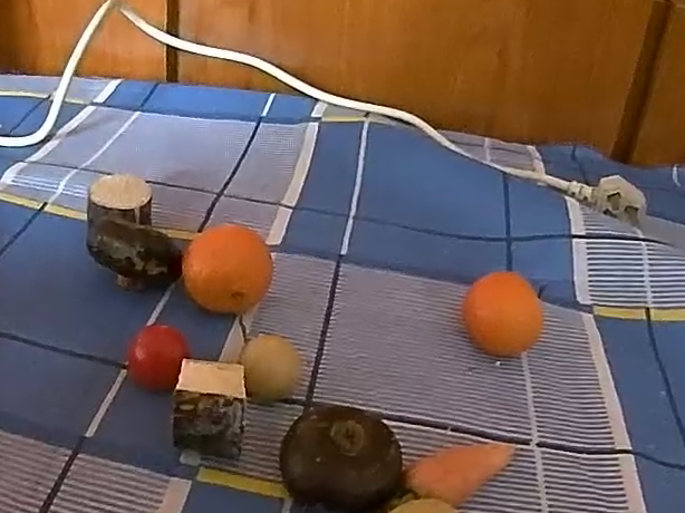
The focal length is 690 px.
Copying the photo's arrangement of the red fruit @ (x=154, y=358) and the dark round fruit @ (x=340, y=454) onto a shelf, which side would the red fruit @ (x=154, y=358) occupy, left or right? Left.
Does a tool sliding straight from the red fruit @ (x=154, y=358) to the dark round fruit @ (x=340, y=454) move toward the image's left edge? No.
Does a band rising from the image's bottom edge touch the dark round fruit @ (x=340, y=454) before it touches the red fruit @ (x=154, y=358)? Yes.
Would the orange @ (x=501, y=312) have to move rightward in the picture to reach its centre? No.
